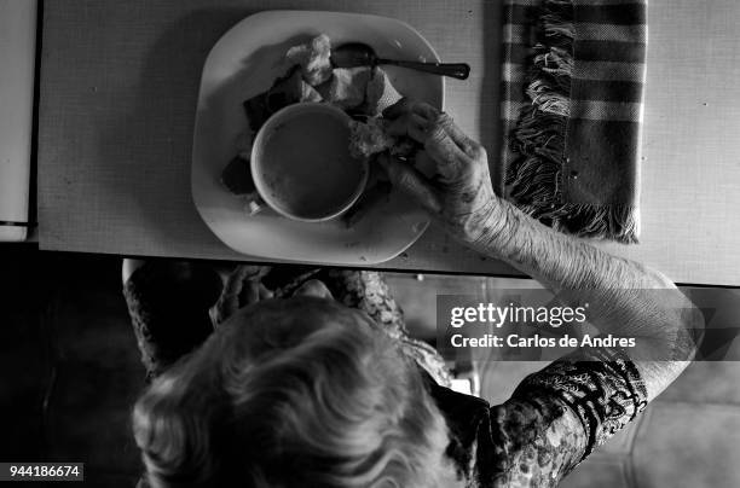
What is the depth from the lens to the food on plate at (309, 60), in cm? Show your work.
Opposite edges: (287, 59), (330, 38)
Real size parallel to the image plane ≈ 5.3 cm
Size in pixels = √((330 − 287)² + (59 − 38)²) = 48 px
Focal length ≈ 610 px
Distance from the camera = focal length × real size ÷ size in pixels = 610 × 5.3 ÷ 48 = 67.4 cm
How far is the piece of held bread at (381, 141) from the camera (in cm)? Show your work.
Opposite edges: (350, 139), (416, 143)
Real size parallel to the image plane ≈ 7.1 cm
Size in pixels = √((416 − 350)² + (143 − 139)²) = 66 px
Distance from the camera = focal length × real size ÷ size in pixels = 610 × 7.1 ÷ 66 = 65.6 cm
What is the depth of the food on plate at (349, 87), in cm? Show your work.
Opposite edges: (318, 88), (367, 88)
Real size parallel to the image plane ≈ 5.5 cm
Size in pixels = 367 − 318 = 49 px
Distance from the camera = focal length × real size ÷ size in pixels = 610 × 5.5 ÷ 49 = 68.5 cm
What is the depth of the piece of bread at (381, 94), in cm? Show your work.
Opposite edges: (374, 69), (399, 101)
Real size parallel to the image plane ≈ 4.6 cm
Size in pixels = √((399 − 374)² + (101 − 69)²) = 41 px
Distance from the camera = focal length × real size ÷ size in pixels = 610 × 4.6 ÷ 41 = 68.4 cm
